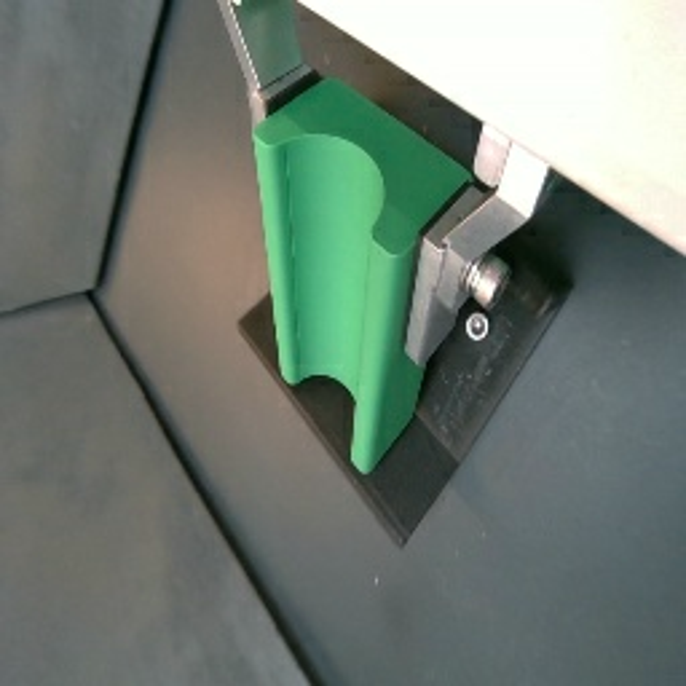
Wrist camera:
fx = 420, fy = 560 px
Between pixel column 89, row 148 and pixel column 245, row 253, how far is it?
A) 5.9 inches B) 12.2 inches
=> A) 5.9 inches
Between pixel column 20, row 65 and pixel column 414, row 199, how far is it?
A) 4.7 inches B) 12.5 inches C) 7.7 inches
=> B) 12.5 inches
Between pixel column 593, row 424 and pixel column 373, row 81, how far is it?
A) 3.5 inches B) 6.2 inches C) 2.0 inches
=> B) 6.2 inches
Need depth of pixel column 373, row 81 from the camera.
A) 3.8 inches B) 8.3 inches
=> B) 8.3 inches
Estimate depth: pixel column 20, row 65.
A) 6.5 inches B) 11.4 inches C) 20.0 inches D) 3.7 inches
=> B) 11.4 inches
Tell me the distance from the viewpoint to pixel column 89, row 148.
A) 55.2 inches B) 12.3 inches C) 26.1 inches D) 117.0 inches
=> B) 12.3 inches
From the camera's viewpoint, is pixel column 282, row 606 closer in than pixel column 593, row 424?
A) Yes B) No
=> B) No
